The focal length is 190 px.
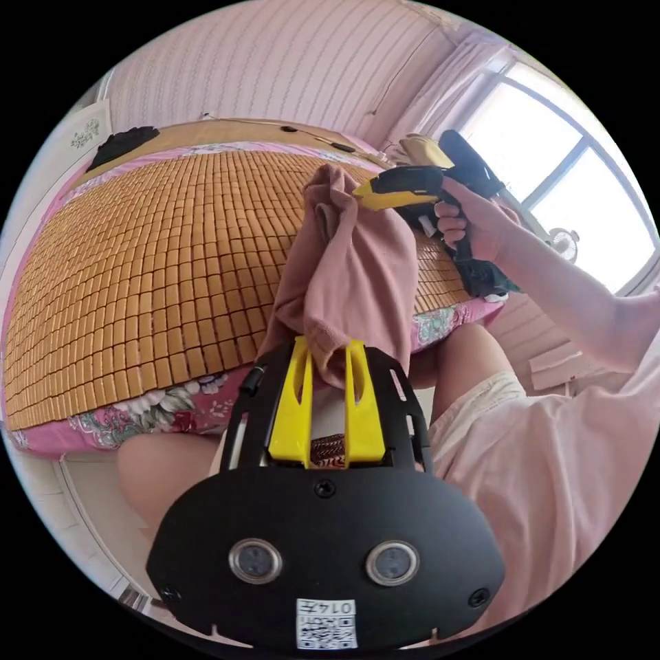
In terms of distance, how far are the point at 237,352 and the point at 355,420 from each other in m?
0.245

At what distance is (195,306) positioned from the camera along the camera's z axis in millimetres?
268

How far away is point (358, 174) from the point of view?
2.498 feet

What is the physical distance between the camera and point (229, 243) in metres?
0.336

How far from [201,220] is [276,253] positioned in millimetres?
209

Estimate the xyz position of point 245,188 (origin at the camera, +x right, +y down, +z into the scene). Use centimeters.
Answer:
(-25.0, -42.9, 42.9)

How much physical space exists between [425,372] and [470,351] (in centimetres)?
18.4

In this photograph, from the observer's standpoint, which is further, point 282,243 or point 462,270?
point 462,270

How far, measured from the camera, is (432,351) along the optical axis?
0.555m

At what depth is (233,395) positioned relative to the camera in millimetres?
257

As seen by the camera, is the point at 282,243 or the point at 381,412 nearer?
the point at 381,412

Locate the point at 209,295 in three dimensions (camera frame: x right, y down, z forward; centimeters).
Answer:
(-20.6, -7.0, 28.2)

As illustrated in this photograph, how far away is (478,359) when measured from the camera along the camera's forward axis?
405 millimetres

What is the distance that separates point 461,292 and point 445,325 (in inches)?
8.27

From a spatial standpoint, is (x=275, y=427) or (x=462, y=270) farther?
(x=462, y=270)

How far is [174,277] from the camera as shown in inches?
10.51

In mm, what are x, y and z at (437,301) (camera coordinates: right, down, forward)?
(305, -102, 504)

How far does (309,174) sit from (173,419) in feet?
2.769

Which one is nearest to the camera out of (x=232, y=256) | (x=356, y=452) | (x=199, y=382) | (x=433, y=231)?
(x=356, y=452)

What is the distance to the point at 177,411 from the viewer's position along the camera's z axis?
8.45 inches

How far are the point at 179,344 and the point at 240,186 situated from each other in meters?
0.491

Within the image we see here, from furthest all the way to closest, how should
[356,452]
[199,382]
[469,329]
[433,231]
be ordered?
[433,231] → [469,329] → [199,382] → [356,452]

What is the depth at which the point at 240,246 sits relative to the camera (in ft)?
1.114
